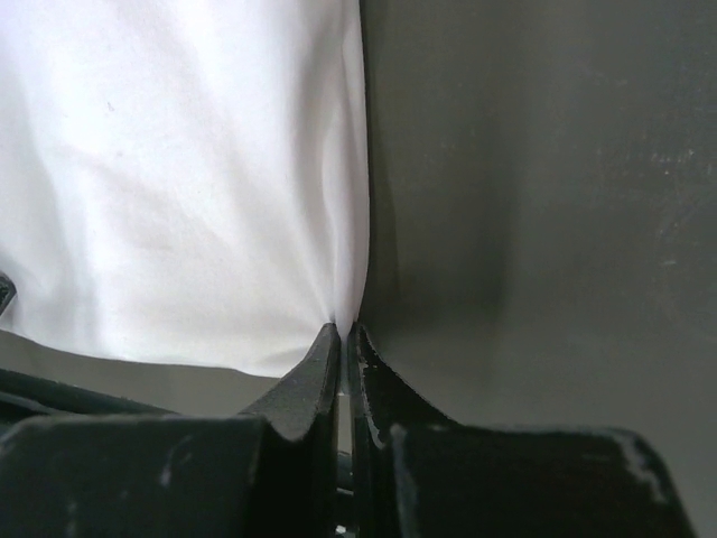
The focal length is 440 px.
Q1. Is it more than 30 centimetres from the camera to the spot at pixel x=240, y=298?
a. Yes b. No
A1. b.

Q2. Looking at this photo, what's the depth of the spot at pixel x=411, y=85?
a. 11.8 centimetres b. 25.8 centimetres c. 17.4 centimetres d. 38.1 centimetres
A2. a.

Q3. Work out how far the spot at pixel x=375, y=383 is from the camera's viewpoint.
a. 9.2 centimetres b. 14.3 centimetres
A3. a.

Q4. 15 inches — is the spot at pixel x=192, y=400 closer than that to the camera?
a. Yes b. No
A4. a.

